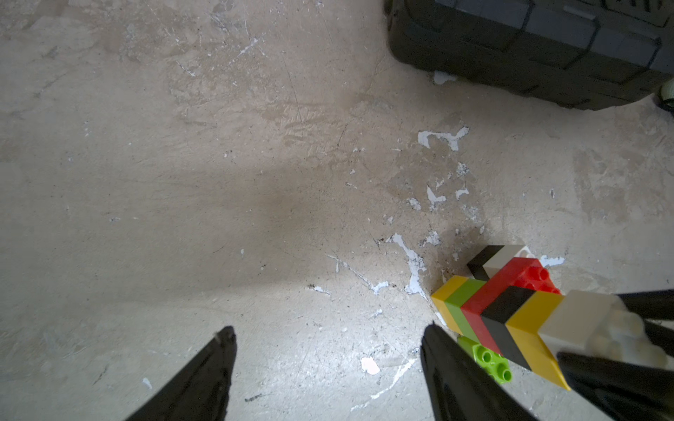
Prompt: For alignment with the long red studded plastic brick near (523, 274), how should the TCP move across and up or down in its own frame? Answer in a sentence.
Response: Shift 13.2 cm to the right and 2.6 cm down.

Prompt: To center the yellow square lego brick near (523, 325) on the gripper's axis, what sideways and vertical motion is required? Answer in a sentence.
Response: The alignment correction needed for the yellow square lego brick near (523, 325) in the end effector's frame is 10.3 cm to the right and 2.5 cm down.

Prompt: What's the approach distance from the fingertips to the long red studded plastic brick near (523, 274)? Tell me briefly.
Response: 6.5 cm.

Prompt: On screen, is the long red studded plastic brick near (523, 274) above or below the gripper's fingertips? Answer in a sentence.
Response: The long red studded plastic brick near (523, 274) appears above the gripper's fingertips in the photo.

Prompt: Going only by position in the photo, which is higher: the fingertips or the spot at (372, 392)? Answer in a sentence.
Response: The fingertips are higher in the photo.

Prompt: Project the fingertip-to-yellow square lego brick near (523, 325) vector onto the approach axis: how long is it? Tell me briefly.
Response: Approximately 2.5 cm.

